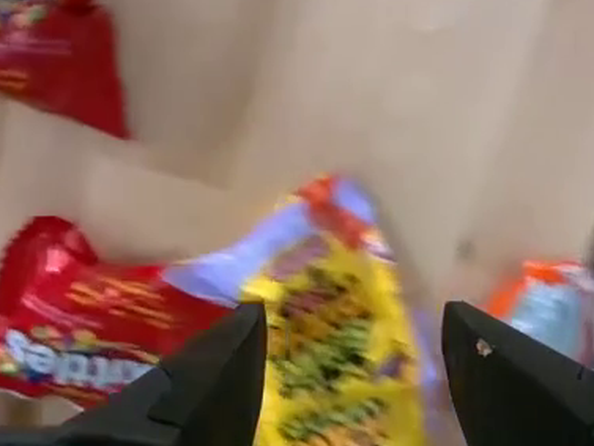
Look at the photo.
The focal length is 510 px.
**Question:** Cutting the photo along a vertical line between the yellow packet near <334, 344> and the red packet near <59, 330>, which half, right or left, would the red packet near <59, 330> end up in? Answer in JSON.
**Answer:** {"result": "left"}

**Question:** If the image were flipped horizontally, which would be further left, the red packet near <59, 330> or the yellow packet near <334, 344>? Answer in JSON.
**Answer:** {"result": "the yellow packet"}

